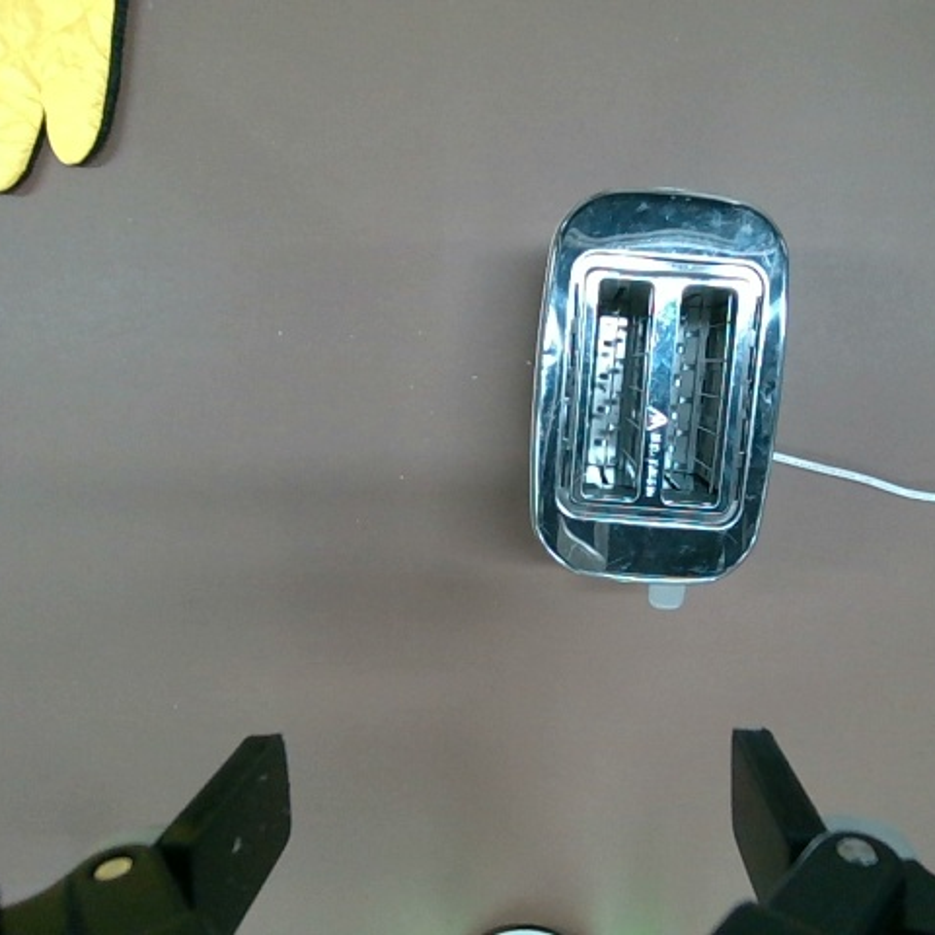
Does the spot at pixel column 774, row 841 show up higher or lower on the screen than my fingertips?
lower
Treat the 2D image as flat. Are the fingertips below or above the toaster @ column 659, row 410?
below
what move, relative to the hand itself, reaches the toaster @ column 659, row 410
0.077 m to the right, 0.061 m up, 0.325 m forward
